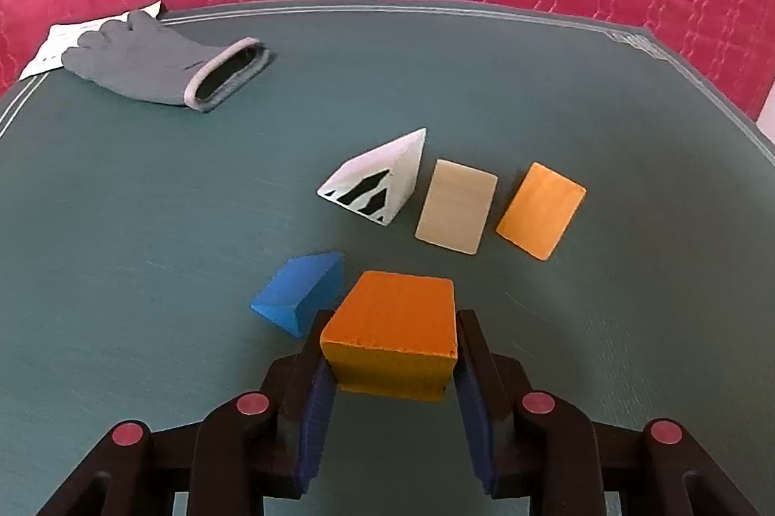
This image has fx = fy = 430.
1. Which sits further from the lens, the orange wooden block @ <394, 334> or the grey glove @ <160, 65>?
The grey glove.
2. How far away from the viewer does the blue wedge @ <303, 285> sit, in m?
0.153 meters.
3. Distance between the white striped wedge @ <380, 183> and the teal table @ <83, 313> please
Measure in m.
0.148 meters.
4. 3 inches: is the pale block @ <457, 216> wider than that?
No.
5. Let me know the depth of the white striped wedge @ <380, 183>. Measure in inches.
7.4 inches.
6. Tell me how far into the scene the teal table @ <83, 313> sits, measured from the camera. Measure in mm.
149 millimeters.
